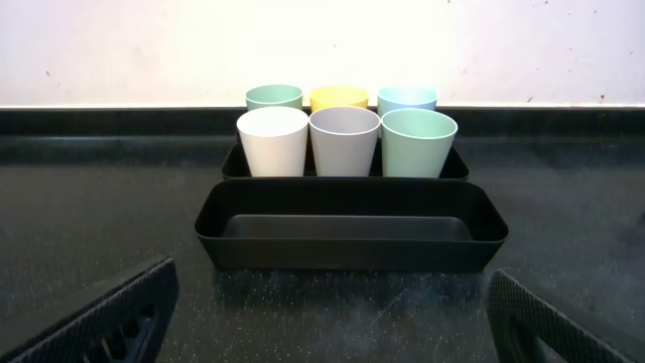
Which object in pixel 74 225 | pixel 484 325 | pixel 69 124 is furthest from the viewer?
pixel 69 124

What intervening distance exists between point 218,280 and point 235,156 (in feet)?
0.534

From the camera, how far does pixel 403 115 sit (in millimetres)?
362

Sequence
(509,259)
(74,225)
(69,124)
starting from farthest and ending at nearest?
(69,124) → (74,225) → (509,259)

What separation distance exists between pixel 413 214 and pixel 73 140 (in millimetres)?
520

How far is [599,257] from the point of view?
0.961 ft

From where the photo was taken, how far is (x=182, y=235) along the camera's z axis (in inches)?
12.96

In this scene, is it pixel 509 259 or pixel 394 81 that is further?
pixel 394 81

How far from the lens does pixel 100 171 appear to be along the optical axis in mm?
429

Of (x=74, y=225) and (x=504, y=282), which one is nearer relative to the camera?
(x=504, y=282)

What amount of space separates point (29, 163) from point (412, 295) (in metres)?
0.525

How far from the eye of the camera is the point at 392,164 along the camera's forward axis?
33.5 centimetres

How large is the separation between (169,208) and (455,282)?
0.988ft

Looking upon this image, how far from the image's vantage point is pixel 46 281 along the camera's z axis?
0.282 m

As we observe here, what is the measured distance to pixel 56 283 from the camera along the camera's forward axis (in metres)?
0.280

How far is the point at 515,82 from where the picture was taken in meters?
0.440

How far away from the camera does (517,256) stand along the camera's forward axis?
29.7 cm

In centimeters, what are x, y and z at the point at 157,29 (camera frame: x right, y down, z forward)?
(-21.0, -20.4, 43.2)

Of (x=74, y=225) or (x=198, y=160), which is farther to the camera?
(x=198, y=160)

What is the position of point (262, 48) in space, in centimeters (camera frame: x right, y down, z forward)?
(-7.1, -18.0, 43.8)

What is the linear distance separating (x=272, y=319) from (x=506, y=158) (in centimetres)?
37.0

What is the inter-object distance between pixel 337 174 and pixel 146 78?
0.323 m

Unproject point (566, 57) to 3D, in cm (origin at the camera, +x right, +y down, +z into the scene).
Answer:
(32.9, -16.3, 42.3)
